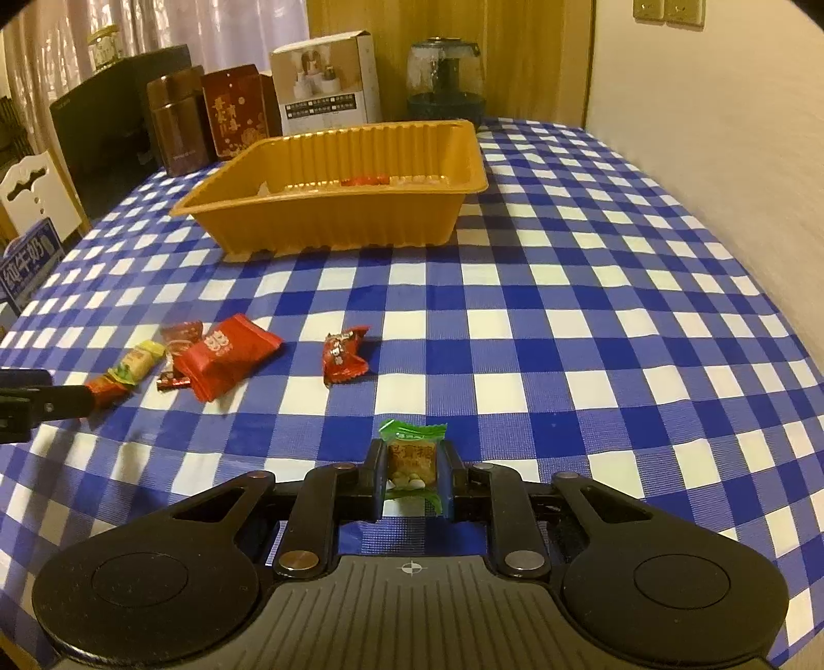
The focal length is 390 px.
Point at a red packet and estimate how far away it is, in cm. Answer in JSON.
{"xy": [238, 345], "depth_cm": 22.0}
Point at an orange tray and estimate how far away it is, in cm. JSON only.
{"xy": [278, 196], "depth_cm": 26.3}
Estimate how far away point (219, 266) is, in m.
0.32
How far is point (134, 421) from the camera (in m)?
0.20
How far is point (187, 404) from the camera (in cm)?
21.4
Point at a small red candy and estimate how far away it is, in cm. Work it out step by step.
Position in the image: (341, 361)
Edges: (345, 331), (345, 381)
Span in pixels = 381 - 331 = 50 px
Physical span: about 3.0 cm
Depth = focal length * physical span / span in pixels = 390 * 3.0 / 50 = 23.4 cm
